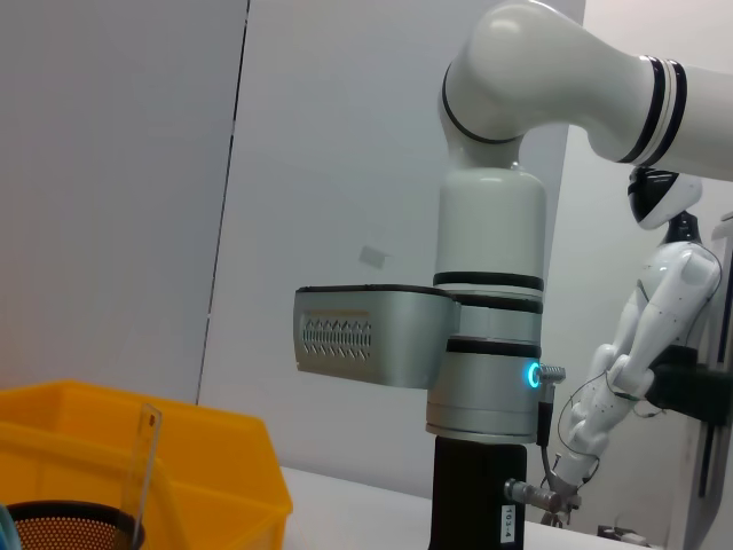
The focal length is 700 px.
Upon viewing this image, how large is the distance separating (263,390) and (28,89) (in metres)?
0.442

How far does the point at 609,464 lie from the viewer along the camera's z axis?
7.420 feet

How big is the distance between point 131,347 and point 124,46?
0.295 m

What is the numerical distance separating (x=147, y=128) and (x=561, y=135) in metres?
0.443

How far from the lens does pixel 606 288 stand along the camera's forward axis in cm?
239.4

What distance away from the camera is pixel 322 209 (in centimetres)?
83.7

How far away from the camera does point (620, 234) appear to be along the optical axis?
2385 millimetres

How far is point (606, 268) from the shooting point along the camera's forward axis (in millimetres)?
2396

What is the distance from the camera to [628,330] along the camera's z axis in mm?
2043

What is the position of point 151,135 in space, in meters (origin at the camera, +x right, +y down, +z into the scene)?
(-0.208, -0.143, 0.703)

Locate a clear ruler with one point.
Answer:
[147, 456]

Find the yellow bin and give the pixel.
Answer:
[172,469]

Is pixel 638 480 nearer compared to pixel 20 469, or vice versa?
pixel 20 469

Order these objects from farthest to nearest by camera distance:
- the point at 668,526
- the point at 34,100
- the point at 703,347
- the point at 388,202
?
the point at 668,526 > the point at 703,347 > the point at 388,202 > the point at 34,100

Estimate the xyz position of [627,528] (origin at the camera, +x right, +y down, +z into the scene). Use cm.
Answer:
(84.3, 78.9, 221.5)

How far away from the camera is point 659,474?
7.269 feet

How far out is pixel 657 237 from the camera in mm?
2346

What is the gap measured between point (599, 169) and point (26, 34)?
2175 mm

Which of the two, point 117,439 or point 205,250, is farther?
point 205,250
